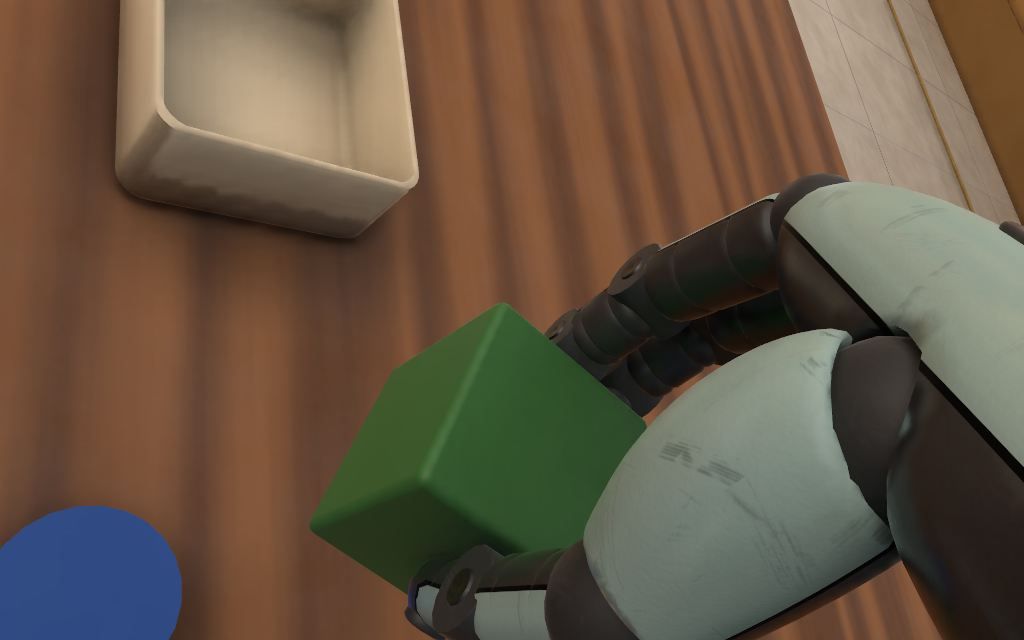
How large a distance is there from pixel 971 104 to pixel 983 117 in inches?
4.31

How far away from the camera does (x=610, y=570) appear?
0.086 meters

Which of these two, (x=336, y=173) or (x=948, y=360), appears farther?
(x=336, y=173)

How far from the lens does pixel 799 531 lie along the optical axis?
74 millimetres

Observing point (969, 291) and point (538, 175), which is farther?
point (538, 175)

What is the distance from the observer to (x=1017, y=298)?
0.228ft

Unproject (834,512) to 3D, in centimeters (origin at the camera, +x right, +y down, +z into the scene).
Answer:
(2.9, 1.8, 7.2)

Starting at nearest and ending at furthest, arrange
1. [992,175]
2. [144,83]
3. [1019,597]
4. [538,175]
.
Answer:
1. [1019,597]
2. [144,83]
3. [538,175]
4. [992,175]

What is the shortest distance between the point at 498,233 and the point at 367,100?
3.75 inches

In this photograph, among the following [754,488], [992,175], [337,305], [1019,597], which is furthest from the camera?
[992,175]

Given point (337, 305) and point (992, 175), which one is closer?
point (337, 305)

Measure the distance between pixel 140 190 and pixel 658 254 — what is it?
0.213 meters

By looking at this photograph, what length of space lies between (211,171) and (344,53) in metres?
0.124

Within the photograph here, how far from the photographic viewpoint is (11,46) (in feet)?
0.919

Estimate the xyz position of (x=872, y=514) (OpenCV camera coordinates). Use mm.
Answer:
(33, 18, 72)

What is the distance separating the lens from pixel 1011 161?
4.266 metres

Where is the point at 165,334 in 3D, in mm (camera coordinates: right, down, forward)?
(-121, 5, 278)

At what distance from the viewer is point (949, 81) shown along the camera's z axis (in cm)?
434.1

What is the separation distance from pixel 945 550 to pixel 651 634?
1.34 inches

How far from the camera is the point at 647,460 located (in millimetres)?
85

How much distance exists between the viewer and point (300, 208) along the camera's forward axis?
0.309 meters

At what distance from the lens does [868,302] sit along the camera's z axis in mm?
82

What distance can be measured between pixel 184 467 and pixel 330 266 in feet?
0.340
